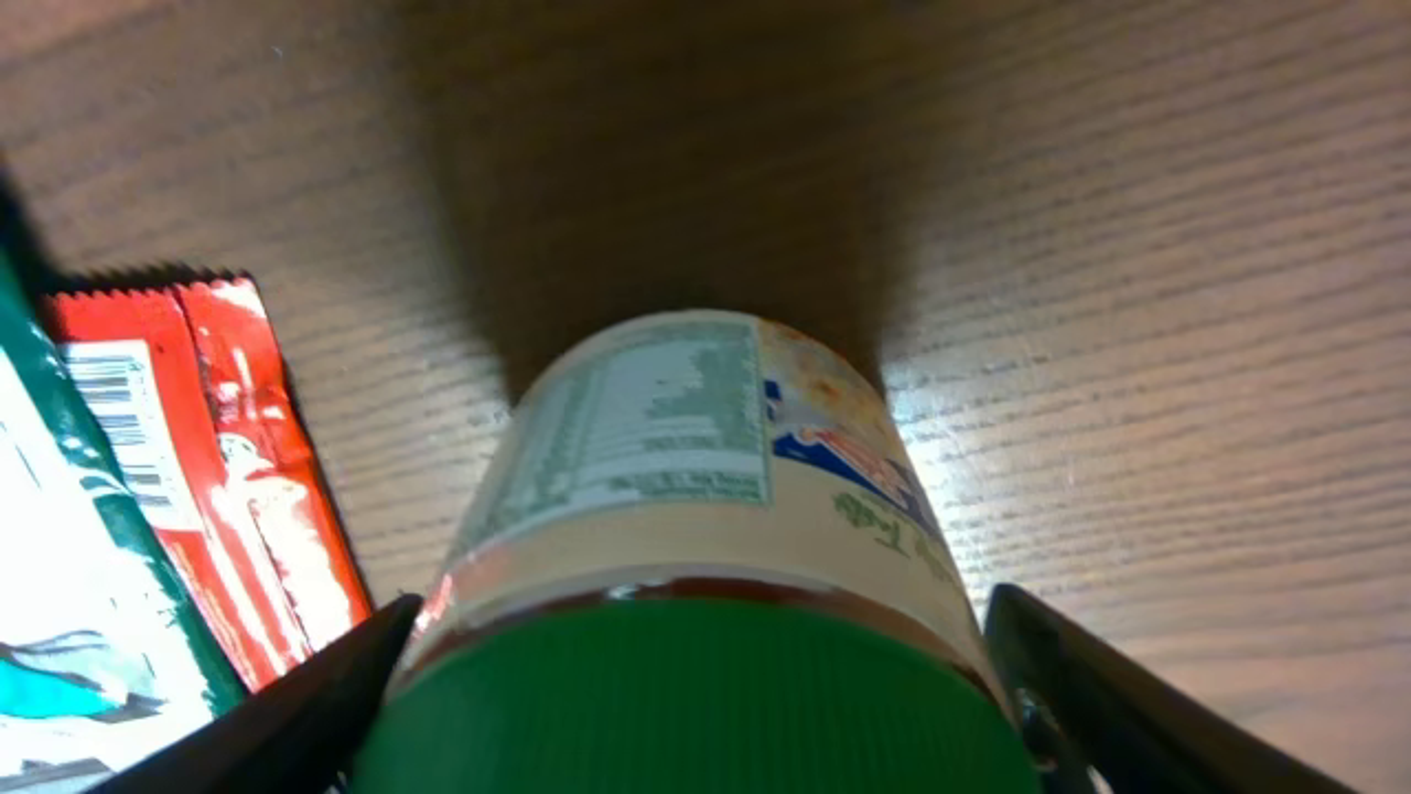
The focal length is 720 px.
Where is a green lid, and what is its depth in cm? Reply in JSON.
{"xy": [629, 695], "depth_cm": 5.6}
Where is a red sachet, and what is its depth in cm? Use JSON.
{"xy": [272, 464], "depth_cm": 12.2}
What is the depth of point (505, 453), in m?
0.097
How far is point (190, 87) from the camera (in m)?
0.097
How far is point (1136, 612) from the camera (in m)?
0.141
